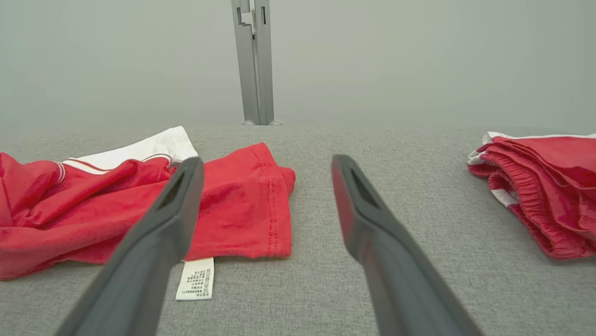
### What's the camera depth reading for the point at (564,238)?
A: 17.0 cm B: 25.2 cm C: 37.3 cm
B

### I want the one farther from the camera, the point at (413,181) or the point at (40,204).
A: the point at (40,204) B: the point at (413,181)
B

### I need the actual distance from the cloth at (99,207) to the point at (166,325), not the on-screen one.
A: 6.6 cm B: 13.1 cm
B

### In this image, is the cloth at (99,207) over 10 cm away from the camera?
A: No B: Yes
B

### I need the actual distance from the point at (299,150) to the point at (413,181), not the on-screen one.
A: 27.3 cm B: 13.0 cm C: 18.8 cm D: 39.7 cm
B

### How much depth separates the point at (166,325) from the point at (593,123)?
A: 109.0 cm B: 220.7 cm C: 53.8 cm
C

